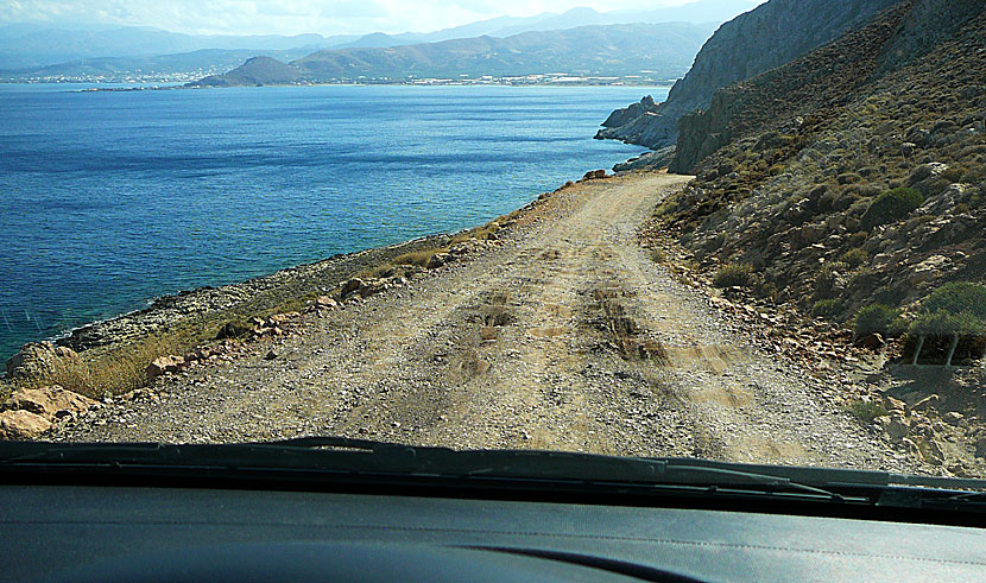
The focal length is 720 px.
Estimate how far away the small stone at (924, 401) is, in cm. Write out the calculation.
Edge pixels: (909, 410), (939, 396)
Real span ≈ 32.7 cm
Apparent span = √((939 - 909)² + (410 - 396)²) = 33 px
Depth = focal length × real span / apparent span = 720 × 32.7 / 33 = 713.5 cm
